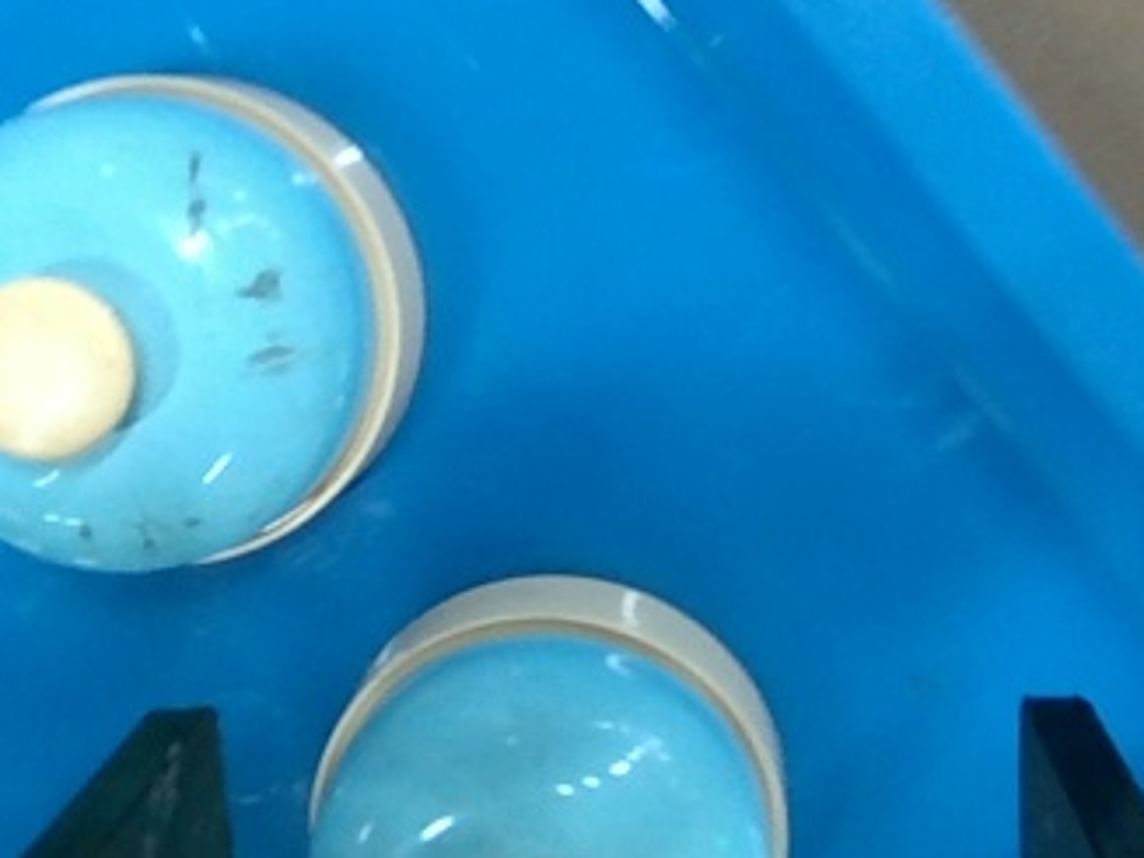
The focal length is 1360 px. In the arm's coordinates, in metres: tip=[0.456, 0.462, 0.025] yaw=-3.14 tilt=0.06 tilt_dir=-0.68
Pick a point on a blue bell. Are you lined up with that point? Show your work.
Blue bell: at (547, 845)
Going straight down, the gripper lands at: (621, 726)
Gap right in the picture ≈ -0.009 m
Gap up in the picture ≈ -0.011 m
Picture right, in the arm's axes = (cos(yaw), sin(yaw)) = (cos(-3.14), sin(-3.14)) = (-1.000, -0.002)
Picture up, in the arm's axes = (-sin(yaw), cos(yaw)) = (0.002, -1.000)
Move = gap right · picture right + gap up · picture up = -0.009 · (-1.000, -0.002) + (-0.011) · (0.002, -1.000) = (0.009, 0.011) m
Target = tip + move = (0.456, 0.462) + (0.009, 0.011) = (0.465, 0.473) m
Length of the move = √(0.009² + 0.011²) = 0.014 m
Lined up (within 0.02 m)? 0.014 < 0.02, so yes
